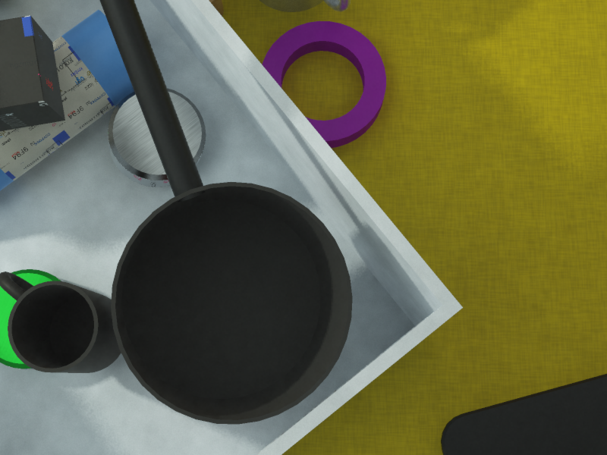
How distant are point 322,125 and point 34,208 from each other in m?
0.271

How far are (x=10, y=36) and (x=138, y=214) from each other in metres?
0.202

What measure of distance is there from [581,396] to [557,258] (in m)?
0.123

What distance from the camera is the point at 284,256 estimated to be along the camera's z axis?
752 millimetres

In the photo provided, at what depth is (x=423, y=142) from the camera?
856 millimetres

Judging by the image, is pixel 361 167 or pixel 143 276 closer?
pixel 143 276

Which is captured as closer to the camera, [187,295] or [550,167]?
[187,295]

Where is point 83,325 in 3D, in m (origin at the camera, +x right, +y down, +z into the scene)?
(-0.185, 0.083, 0.780)

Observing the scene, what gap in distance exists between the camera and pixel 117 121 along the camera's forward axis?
806 mm

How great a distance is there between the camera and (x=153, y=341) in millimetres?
730

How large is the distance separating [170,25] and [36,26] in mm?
176

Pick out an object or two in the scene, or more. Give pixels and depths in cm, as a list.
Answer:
- pot (221,277): 74.2 cm

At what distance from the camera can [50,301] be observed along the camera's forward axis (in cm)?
75.0

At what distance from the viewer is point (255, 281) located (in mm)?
746

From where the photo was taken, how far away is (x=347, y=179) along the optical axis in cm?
67.4

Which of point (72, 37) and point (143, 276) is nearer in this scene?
point (143, 276)

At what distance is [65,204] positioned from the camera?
2.763 ft

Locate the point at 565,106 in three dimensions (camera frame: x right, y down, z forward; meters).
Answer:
(0.243, -0.112, 0.862)
